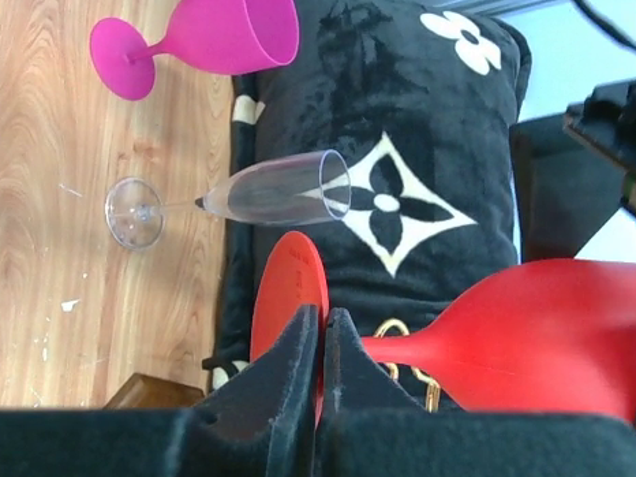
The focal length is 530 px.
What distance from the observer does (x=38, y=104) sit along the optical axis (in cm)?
42.9

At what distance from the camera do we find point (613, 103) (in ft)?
0.603

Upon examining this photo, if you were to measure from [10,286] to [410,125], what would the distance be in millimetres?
390

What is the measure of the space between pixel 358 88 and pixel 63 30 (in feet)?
0.921

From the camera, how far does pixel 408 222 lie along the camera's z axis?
0.527 m

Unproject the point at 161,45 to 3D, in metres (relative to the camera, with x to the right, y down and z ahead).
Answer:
(-0.137, -0.169, 0.477)

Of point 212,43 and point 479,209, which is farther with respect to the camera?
point 479,209

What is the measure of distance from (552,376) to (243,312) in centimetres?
43.1

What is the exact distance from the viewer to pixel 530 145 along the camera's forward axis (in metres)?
0.217

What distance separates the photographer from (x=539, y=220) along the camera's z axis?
0.232 meters

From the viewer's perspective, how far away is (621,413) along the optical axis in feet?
0.582

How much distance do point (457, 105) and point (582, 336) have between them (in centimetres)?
44.2

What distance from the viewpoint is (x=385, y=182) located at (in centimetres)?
53.7

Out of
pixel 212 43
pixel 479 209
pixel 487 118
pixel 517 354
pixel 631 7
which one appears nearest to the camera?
pixel 517 354

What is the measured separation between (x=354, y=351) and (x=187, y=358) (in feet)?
1.549

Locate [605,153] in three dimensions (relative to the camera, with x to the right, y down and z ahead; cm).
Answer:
(9.6, -2.8, 17.3)

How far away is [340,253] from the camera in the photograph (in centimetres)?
52.4

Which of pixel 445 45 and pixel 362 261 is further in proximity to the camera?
pixel 445 45

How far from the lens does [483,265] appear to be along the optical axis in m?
0.538

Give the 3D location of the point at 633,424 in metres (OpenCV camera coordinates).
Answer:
(0.110, 0.065, 0.177)

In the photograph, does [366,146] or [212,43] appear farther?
[366,146]

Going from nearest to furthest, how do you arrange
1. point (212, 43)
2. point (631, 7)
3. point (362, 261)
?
point (212, 43)
point (362, 261)
point (631, 7)

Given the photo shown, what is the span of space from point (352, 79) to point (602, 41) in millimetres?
430
